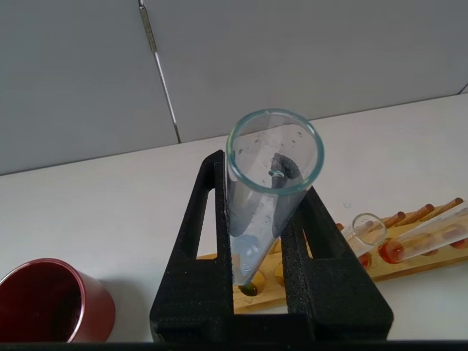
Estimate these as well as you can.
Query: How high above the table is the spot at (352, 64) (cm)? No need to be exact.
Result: roughly 10 centimeters
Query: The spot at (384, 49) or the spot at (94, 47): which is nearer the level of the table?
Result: the spot at (384, 49)
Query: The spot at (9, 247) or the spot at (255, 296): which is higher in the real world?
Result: the spot at (255, 296)
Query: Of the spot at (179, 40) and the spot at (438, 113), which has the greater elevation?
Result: the spot at (179, 40)
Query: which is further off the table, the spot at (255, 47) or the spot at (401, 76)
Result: the spot at (255, 47)
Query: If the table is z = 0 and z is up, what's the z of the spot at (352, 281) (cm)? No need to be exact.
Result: roughly 28 centimeters
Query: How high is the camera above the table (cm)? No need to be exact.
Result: roughly 35 centimeters
